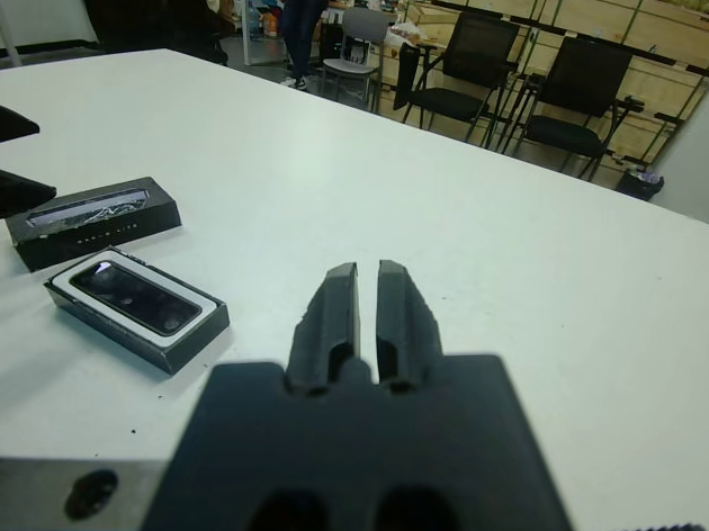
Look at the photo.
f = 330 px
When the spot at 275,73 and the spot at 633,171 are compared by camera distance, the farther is the spot at 275,73.
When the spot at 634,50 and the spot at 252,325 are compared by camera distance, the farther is the spot at 634,50.
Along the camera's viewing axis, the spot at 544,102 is 2.16 m out.
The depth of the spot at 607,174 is 2.32 m.
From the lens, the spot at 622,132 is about 2.17 m away.
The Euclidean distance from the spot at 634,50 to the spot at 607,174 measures 0.76 m.
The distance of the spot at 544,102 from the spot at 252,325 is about 2.57 m.
